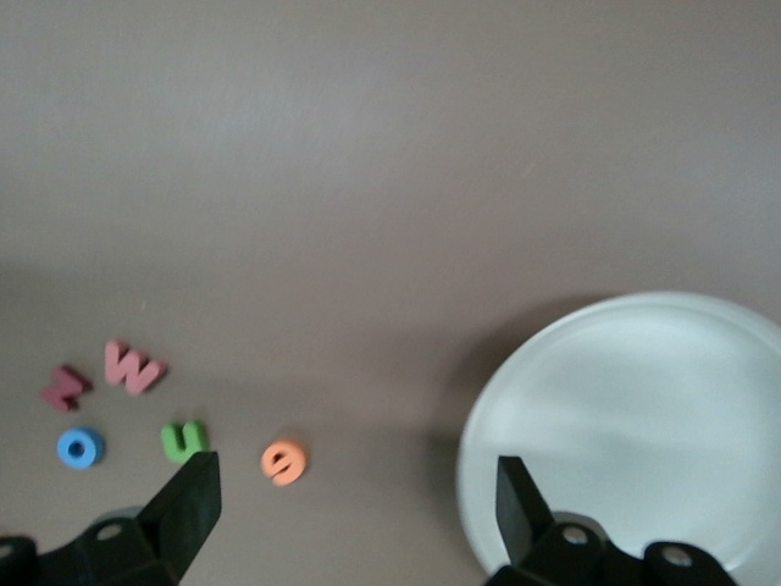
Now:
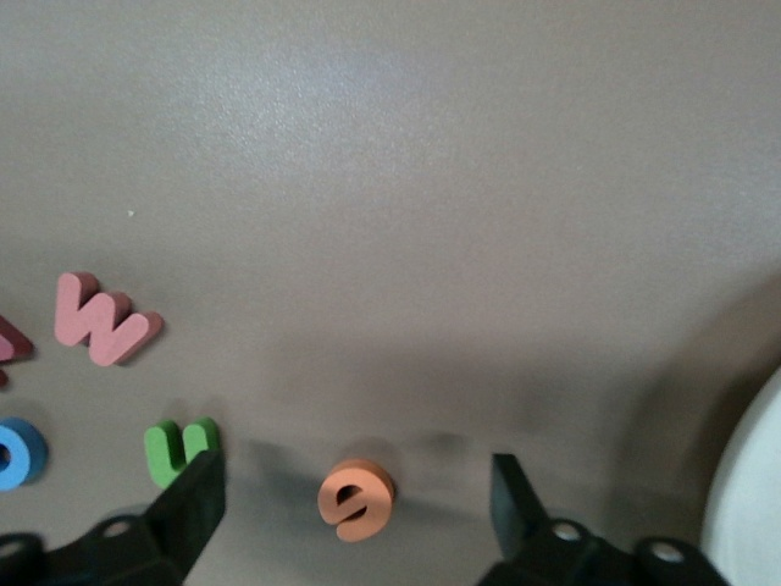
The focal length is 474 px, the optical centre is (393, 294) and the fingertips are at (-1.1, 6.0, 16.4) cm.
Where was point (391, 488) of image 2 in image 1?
[304, 451]
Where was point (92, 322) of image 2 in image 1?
[126, 369]
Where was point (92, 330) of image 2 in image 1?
[126, 374]
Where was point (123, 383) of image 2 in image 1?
[147, 403]
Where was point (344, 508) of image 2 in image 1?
[277, 466]
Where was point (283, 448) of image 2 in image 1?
[241, 433]
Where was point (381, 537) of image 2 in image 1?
[299, 481]
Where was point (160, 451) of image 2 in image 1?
[170, 440]
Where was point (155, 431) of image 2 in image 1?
[167, 429]
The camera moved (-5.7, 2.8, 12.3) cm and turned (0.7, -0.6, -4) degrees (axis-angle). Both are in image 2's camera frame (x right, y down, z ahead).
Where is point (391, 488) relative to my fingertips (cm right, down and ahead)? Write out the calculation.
Same point in image 1: (304, 451)
Lens distortion: small
With the camera's turn undone = (304, 451) rotated by (-0.7, 0.6, 4) degrees = (298, 451)
Disparity in x = 298 - 391 = -93 px
Pixels from centre = 298 - 393 = -95 px
Depth = (focal length × move right - pixels from centre × move ahead) / disparity = (474 × (-5.7) - (-95) × 12.3) / (-93) = (-2701.8 - (-1168.5)) / (-93) = -1533.3 / (-93) = 16.5 cm
Right of the camera = (x - centre x) × depth / focal length = (391 - 393) × 16.5 / 474 = -0.1 cm
Down from the camera = (y - centre y) × depth / focal length = (488 - 294) × 16.5 / 474 = 6.8 cm
Offset = (right, down, depth) - fingertips = (-0.1, 6.8, 16.5) - (-1.1, 6.0, 16.4) = (1.0, 0.8, 0.1) cm
If I closed now, would that point be between the fingertips? yes
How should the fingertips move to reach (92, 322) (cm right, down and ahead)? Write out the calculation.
Same point in image 1: (126, 369)
Lens distortion: small
With the camera's turn undone = (126, 369) rotated by (-0.7, 0.6, 4) degrees = (127, 356)
Disparity in x = 127 - 92 = 35 px
Pixels from centre = 127 - 393 = -266 px
Depth = (focal length × move right - pixels from centre × move ahead) / disparity = (474 × (-5.7) - (-266) × 12.3) / 35 = (-2701.8 - (-3271.8)) / 35 = 570 / 35 = 16.3 cm
Right of the camera ≈ -10.5 cm
Down from the camera ≈ 1.0 cm
Offset = (right, down, depth) - fingertips = (-10.5, 1.0, 16.3) - (-1.1, 6.0, 16.4) = (-9.4, -5.0, -0.1) cm
If I closed now, would that point be between the fingertips? no
